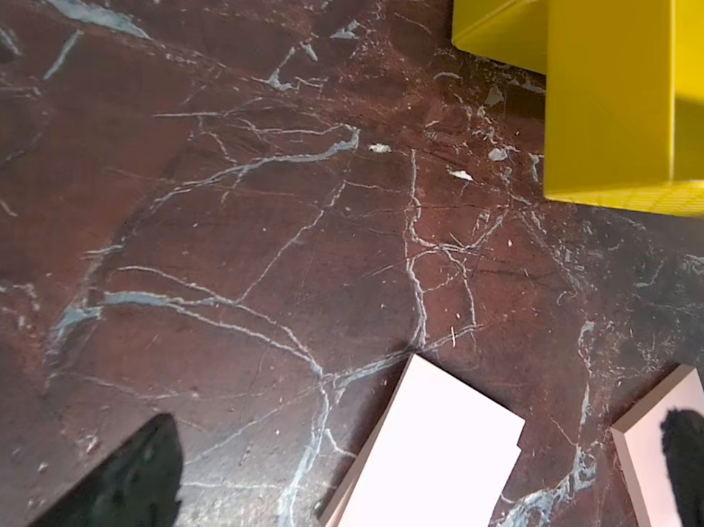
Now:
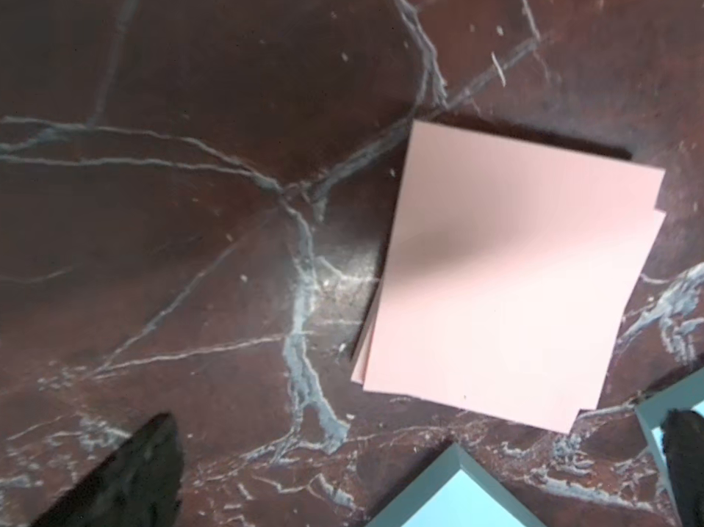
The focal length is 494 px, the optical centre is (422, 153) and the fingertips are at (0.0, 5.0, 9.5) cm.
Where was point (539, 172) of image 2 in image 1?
[465, 404]
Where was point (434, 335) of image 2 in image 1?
[385, 504]
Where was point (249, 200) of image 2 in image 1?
[302, 377]
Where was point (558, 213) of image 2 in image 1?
[468, 434]
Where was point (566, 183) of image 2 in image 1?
[477, 415]
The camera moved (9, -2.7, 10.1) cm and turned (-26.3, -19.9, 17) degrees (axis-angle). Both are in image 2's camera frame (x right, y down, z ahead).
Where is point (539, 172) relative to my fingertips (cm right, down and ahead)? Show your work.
In image 1: (465, 404)
Lens distortion: small
With the camera's turn undone = (465, 404) rotated by (26.3, 19.9, -17) degrees = (677, 123)
Disparity in x = 677 − 539 = 138 px
Pixels from centre = 677 − 422 = 255 px
Depth = (focal length × move right − pixels from centre × move ahead) ÷ disparity = (494 × 9 − 255 × 10.1) ÷ 138 = (4446 − 2575.5) ÷ 138 = 1870.5 ÷ 138 = 13.6 cm
Right of the camera = (x − centre x) × depth ÷ focal length = (539 − 422) × 13.6 ÷ 494 = 3.2 cm
Down from the camera = (y − centre y) × depth ÷ focal length = (172 − 153) × 13.6 ÷ 494 = 0.5 cm
Offset = (right, down, depth) − fingertips = (3.2, 0.5, 13.6) − (0.0, 5.0, 9.5) = (3.2, -4.5, 4.1) cm
Between the fingers? no
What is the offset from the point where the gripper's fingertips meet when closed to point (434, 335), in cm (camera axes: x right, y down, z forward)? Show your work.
In image 1: (385, 504)
Lens distortion: small
With the camera's turn undone = (385, 504) rotated by (26.3, 19.9, -17) degrees = (614, 216)
Disparity in x = 614 − 434 = 180 px
Pixels from centre = 614 − 422 = 192 px
Depth = (focal length × move right − pixels from centre × move ahead) ÷ disparity = (494 × 9 − 192 × 10.1) ÷ 180 = (4446 − 1939.2) ÷ 180 = 2506.8 ÷ 180 = 13.9 cm
Right of the camera ≈ 0.3 cm
Down from the camera ≈ 4.8 cm
Offset = (right, down, depth) − fingertips = (0.3, 4.8, 13.9) − (0.0, 5.0, 9.5) = (0.3, -0.2, 4.4) cm
Between the fingers? no
